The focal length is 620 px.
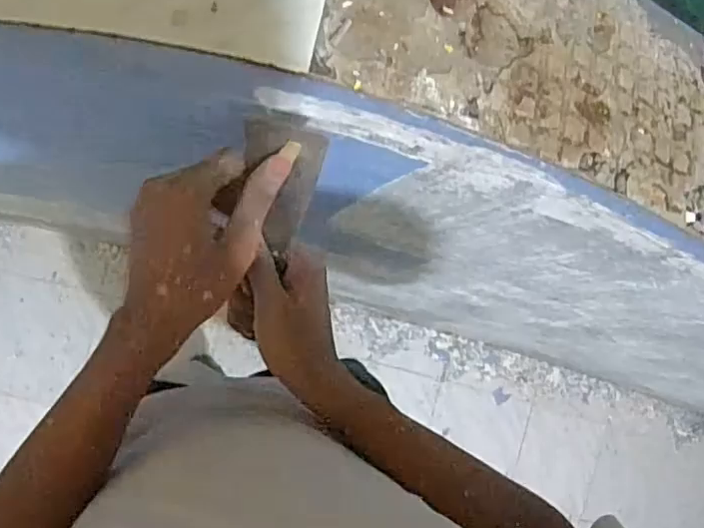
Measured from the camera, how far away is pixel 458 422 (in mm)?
1631

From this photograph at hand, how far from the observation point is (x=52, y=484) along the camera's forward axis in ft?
1.067

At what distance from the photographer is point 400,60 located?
347 millimetres

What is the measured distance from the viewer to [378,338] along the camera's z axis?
159.4 cm

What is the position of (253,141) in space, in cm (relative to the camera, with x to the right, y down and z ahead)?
(-5.5, -7.3, 35.6)

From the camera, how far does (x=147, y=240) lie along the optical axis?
35.7cm

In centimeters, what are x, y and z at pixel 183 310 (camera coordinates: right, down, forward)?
(-10.1, 2.7, 36.1)

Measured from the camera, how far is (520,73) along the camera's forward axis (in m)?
0.365

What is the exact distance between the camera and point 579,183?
377 mm

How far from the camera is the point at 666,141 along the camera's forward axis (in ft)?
1.290

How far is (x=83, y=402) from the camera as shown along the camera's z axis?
1.138 ft
